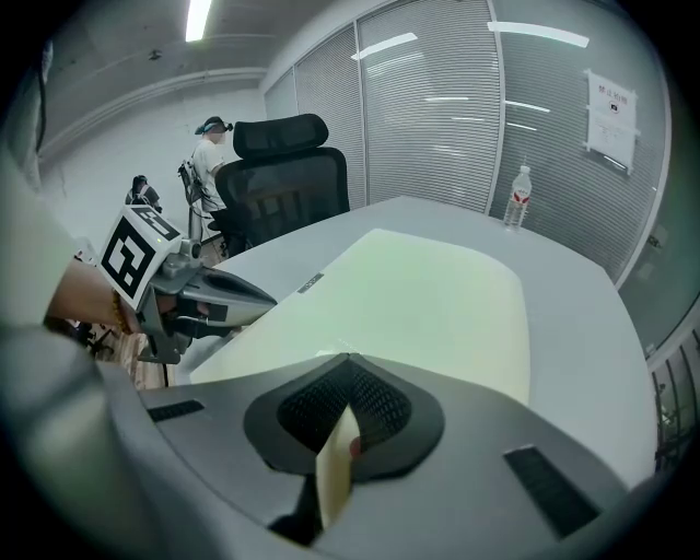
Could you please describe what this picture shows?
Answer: A wide-angle view from a gripper shows a grey table with a pale green sheet-like surface and a plastic bottle on it, a second hand-held device with a black-and-white marker on the left, and an office chair and a person in the background.
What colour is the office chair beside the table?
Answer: The office chair is black.
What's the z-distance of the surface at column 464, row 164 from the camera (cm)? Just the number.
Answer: 81.1
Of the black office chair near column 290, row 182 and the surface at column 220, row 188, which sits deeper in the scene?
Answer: black office chair near column 290, row 182
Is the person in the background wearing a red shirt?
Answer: No, the shirt is white.
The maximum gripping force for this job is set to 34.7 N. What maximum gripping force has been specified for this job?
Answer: 34.7 N.
